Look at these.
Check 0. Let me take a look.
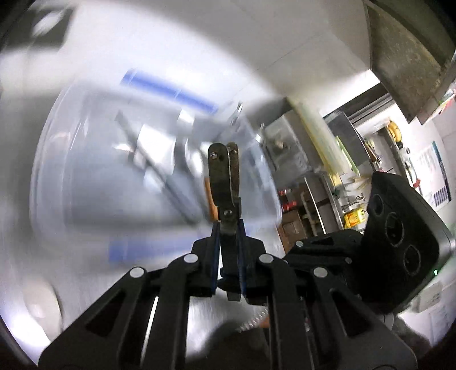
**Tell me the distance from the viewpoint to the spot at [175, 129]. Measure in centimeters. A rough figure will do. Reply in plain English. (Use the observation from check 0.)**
The camera is 43 centimetres from the spot at [175, 129].

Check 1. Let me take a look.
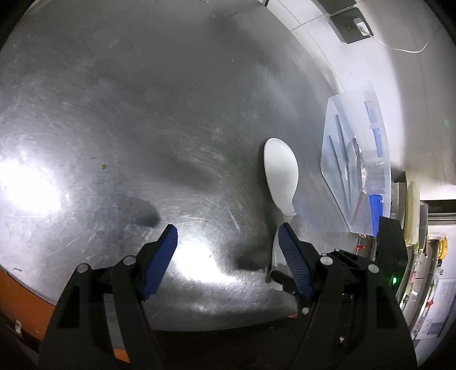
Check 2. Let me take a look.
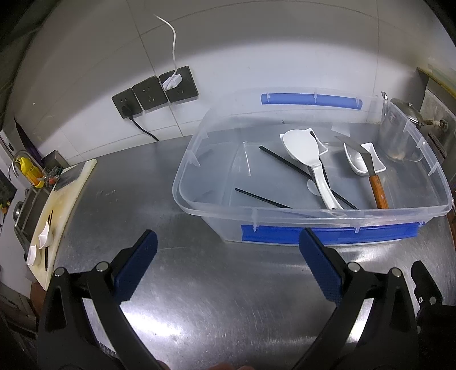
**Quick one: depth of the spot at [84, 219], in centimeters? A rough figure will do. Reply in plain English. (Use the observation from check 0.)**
I'd estimate 20 centimetres.

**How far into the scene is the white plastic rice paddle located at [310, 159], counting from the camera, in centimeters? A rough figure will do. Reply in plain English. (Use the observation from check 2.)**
About 28 centimetres.

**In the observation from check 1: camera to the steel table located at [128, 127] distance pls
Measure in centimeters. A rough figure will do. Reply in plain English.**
About 11 centimetres from the camera.

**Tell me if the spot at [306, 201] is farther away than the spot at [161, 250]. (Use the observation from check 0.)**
Yep

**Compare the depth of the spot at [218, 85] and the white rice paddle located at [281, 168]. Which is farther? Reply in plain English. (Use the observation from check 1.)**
The white rice paddle located at [281, 168] is further away.

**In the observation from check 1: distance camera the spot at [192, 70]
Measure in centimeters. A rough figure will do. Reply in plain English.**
That's 14 centimetres.

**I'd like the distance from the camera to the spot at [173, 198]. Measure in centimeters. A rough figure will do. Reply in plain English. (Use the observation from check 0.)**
Close to 34 centimetres.

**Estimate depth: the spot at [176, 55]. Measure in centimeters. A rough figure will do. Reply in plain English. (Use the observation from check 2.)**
31 centimetres from the camera.

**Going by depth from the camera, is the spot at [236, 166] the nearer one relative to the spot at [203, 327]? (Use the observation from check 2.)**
Nope

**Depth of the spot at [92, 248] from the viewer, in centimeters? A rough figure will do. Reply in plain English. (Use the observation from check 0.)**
It's about 19 centimetres away.

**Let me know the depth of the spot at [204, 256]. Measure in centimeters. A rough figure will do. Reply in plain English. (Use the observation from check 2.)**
I'd say 26 centimetres.

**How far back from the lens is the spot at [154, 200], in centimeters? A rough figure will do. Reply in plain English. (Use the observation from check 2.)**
Its depth is about 36 centimetres.

